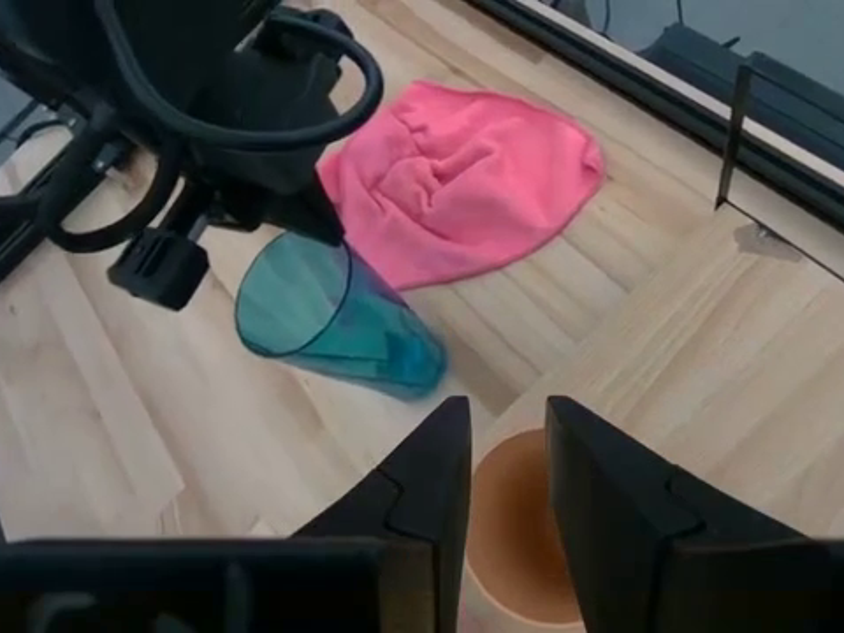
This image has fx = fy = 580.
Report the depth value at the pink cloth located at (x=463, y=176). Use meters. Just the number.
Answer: 0.490
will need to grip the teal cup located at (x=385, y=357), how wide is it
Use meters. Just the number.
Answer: 0.075
